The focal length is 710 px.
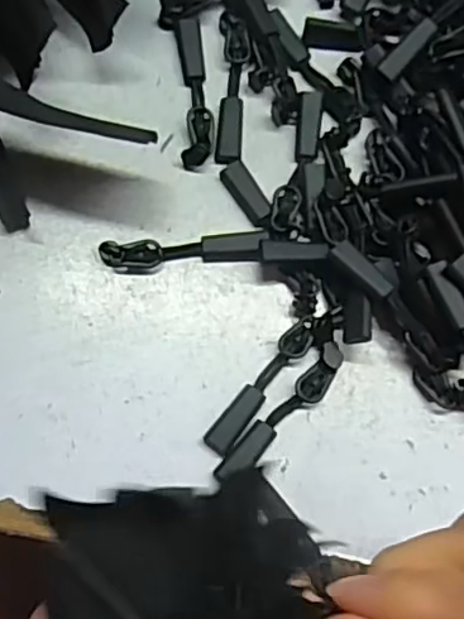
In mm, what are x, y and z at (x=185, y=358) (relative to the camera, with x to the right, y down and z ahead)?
(-16, 17, 240)

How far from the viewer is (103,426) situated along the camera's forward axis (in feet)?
0.762

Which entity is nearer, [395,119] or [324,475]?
[324,475]

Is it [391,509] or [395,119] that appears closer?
[391,509]

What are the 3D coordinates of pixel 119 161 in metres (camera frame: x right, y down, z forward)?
(-0.041, -0.054, 0.261)

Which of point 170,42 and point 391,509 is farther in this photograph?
point 170,42

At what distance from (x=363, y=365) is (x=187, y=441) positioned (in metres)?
0.065

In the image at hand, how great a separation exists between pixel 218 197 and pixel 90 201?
0.150 ft

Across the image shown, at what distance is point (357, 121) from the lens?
0.869ft

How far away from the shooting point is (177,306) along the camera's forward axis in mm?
245

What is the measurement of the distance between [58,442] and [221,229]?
9.3cm

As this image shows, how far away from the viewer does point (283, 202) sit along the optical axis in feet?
0.829

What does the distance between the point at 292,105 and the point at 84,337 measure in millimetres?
112

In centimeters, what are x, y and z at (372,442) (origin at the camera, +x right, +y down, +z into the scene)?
(4.7, 4.4, 23.6)

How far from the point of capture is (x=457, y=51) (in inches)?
10.25

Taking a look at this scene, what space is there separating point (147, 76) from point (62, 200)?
58mm

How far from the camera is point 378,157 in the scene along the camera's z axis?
0.852ft

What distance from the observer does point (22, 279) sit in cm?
24.6

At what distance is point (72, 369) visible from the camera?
0.778ft

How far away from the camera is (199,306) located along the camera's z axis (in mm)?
246

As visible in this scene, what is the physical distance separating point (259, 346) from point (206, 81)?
102 millimetres
